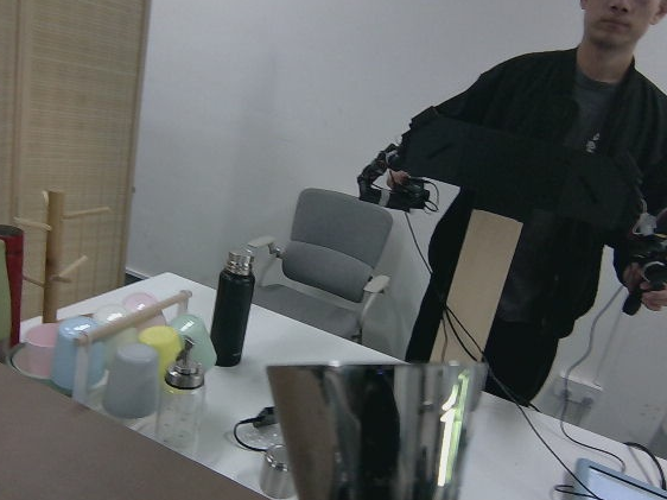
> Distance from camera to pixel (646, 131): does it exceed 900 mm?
yep
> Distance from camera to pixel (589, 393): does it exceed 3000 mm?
nope
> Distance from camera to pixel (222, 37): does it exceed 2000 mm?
yep
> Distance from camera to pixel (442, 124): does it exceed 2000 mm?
nope
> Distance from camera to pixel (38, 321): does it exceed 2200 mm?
nope
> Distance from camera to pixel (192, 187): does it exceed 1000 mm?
yep
